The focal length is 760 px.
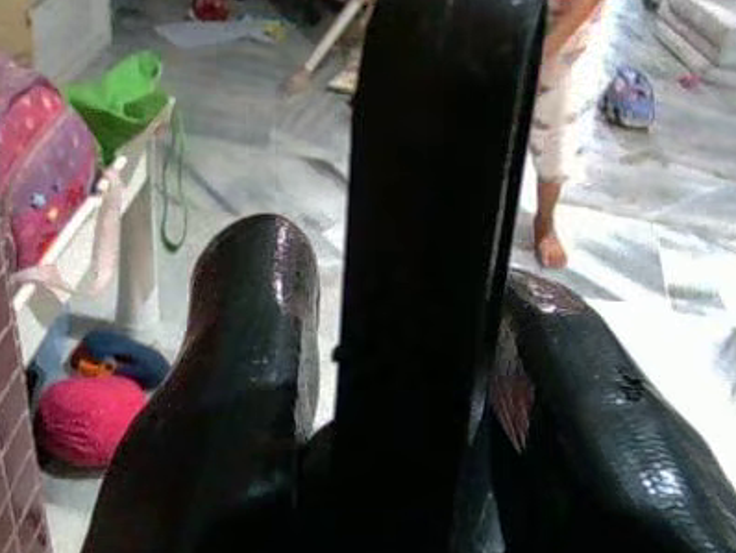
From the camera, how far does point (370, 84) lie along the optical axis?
6.1cm

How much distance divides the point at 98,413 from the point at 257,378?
1009 millimetres

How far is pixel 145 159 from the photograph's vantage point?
0.977 m

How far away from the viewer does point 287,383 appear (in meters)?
0.068

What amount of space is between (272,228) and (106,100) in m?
0.907

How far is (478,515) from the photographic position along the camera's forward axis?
6.9 centimetres

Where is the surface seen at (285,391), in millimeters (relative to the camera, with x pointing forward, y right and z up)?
(67, -7, -10)

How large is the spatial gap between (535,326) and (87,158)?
0.839 meters

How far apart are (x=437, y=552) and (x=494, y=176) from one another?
33 millimetres

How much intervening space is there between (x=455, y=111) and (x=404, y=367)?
0.072 feet

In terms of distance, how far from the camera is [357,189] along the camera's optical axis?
2.45 inches

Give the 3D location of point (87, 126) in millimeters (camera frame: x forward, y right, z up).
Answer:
(907, -347, 185)

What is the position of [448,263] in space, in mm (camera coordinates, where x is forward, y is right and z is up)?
(62, 7, 1)

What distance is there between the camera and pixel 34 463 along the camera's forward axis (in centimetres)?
66.8

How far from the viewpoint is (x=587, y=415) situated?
63 mm

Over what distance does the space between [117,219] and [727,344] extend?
3.716 ft

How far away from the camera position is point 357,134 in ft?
0.201

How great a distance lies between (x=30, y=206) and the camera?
2.386ft
